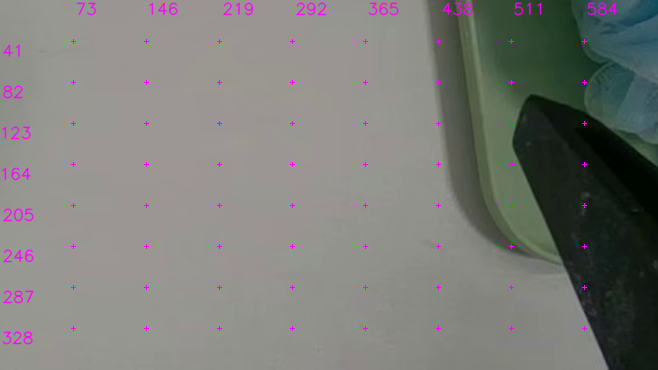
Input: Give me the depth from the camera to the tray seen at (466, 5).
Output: 12.6 in.
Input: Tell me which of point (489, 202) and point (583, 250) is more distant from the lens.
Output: Point (489, 202).
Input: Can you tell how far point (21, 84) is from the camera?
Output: 10.7 in.
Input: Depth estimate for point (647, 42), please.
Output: 11.3 in.
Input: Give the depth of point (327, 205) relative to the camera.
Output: 12.0 in.
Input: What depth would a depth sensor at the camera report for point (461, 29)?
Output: 12.8 in.
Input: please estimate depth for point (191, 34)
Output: 11.6 in.
